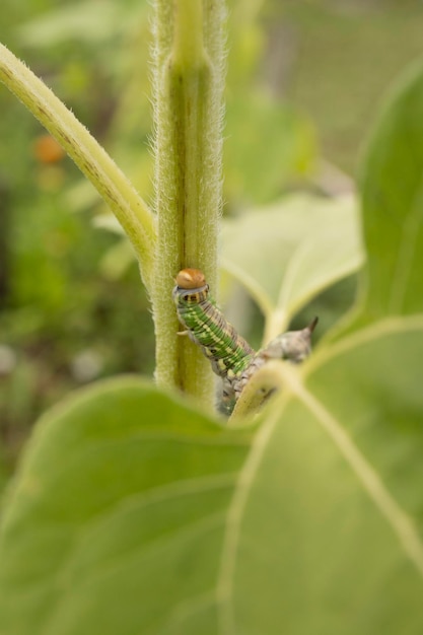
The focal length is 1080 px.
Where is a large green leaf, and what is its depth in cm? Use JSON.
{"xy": [292, 251], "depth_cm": 41.0}
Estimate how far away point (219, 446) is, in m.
0.240
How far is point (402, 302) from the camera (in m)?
0.244
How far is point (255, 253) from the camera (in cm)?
40.5
